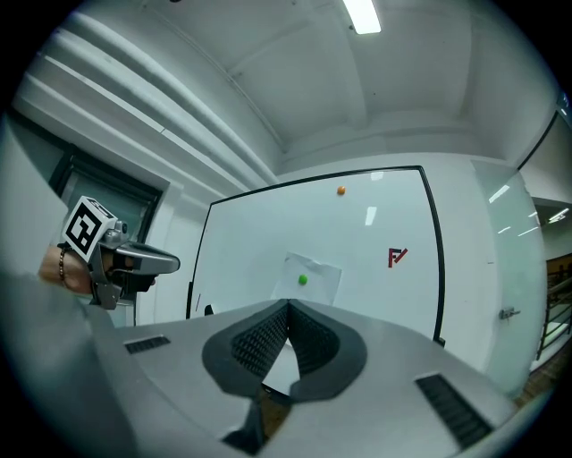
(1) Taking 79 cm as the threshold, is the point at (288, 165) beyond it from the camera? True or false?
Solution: true
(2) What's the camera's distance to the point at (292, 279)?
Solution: Approximately 46.1 cm.
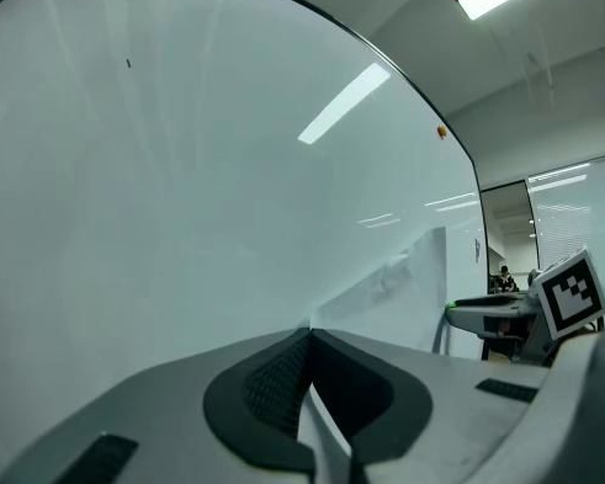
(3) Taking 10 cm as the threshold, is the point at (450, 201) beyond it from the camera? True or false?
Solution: true
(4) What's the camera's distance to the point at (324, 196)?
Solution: Approximately 13.2 cm.
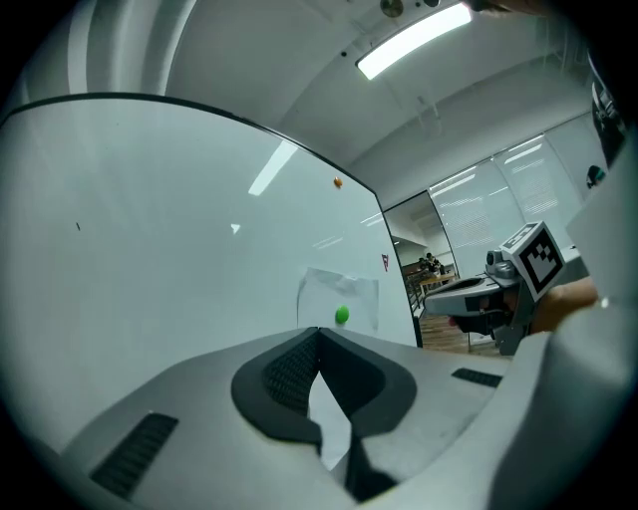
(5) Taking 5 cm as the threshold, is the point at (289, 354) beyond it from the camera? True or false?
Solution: true
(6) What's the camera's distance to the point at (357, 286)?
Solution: Approximately 31.7 cm.
